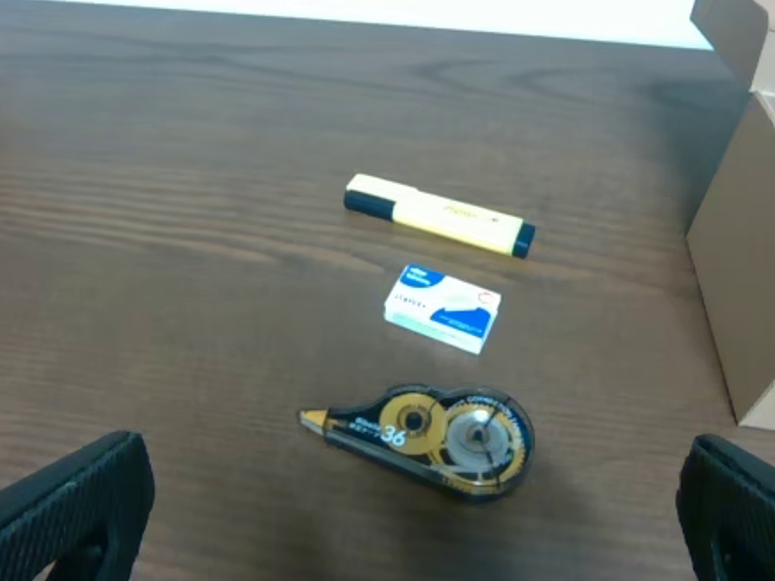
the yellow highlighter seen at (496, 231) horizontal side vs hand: right
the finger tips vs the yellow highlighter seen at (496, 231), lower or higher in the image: lower
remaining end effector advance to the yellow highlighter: 23.9 centimeters
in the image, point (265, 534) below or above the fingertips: below
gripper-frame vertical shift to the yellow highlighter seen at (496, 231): 6.0 centimeters down
